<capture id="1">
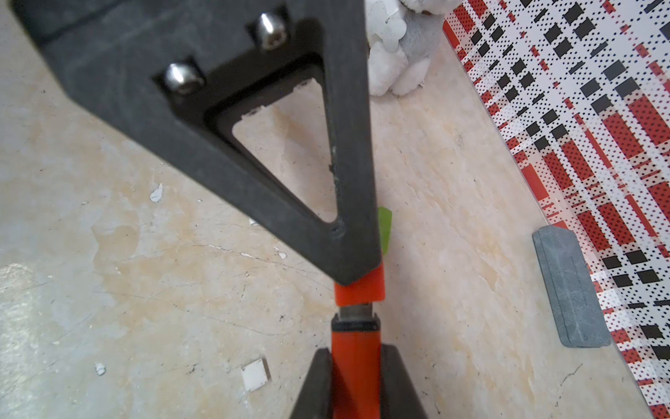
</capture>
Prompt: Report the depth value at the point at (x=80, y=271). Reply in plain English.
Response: Around 21.3 centimeters.

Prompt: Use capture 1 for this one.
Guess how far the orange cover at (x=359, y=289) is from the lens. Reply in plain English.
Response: That's 8.7 centimeters.

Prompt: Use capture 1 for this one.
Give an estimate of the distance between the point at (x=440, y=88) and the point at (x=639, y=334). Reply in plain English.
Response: The distance is about 50.9 centimeters.

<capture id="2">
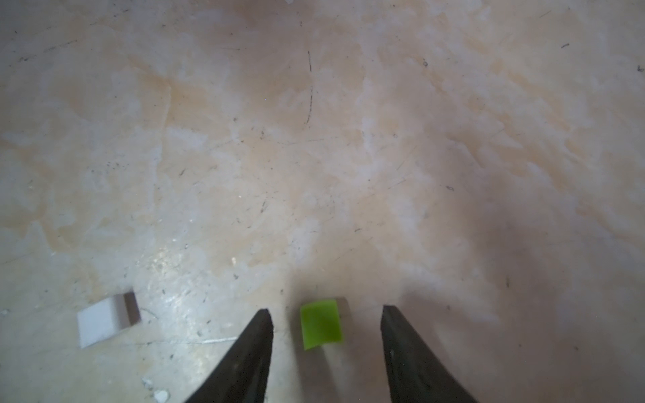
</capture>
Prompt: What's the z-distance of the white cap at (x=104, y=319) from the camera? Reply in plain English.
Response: Approximately 10.5 centimeters.

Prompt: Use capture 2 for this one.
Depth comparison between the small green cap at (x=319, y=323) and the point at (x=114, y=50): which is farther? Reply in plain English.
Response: The point at (x=114, y=50) is deeper.

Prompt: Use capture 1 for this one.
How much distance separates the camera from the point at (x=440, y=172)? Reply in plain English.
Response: It's about 40.6 centimeters away.

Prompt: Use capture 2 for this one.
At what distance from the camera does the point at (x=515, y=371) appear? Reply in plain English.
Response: 11.0 centimeters from the camera.

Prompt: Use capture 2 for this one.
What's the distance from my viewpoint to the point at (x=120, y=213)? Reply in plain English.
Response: It's roughly 12.3 centimeters from the lens.

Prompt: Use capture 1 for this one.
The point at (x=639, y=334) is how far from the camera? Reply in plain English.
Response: Depth: 41.4 centimeters.

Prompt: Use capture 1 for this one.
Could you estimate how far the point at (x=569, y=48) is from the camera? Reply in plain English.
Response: It's 43.5 centimeters away.

